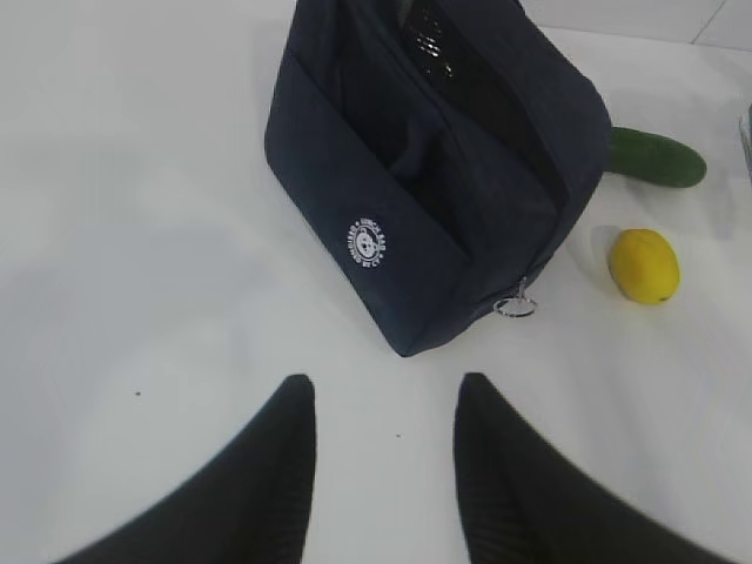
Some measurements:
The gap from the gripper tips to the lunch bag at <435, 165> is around 20.4 centimetres.
